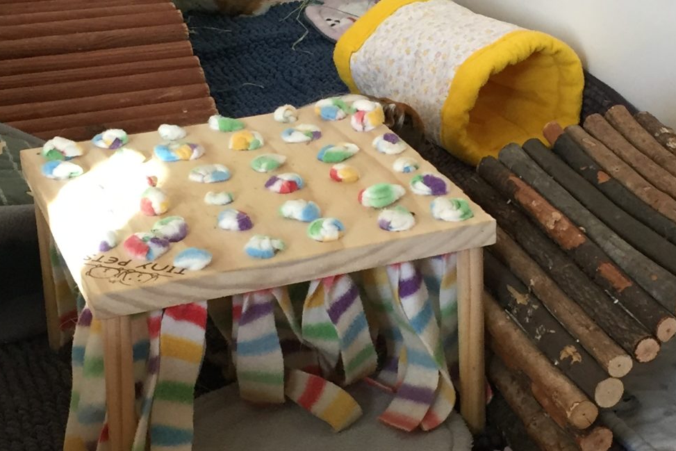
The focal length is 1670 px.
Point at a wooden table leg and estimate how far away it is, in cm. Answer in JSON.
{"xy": [471, 335], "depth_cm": 125.5}
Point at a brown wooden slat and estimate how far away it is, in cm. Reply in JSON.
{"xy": [94, 103], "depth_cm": 174.8}
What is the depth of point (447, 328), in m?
1.279
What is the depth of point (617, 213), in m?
1.350
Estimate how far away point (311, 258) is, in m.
1.164
